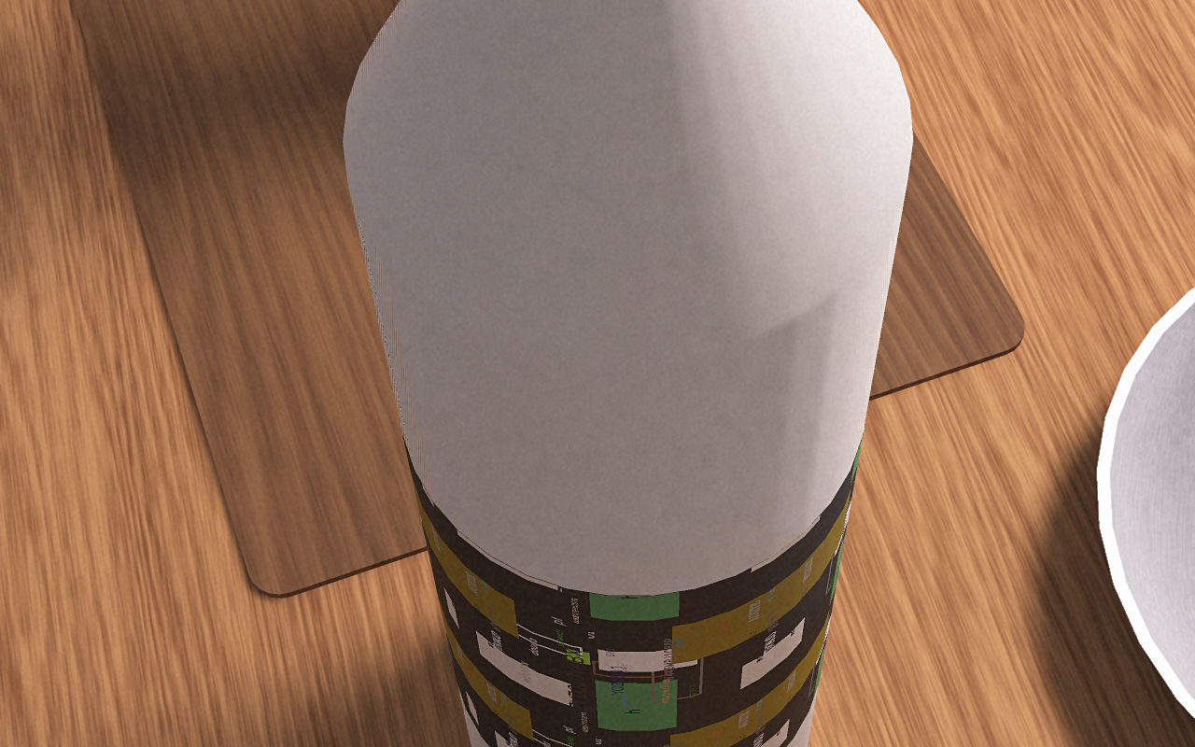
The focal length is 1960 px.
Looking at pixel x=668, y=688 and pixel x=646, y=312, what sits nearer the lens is pixel x=646, y=312.
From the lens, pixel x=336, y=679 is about 50.7 cm away.
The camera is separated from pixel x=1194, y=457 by 51.9 cm.
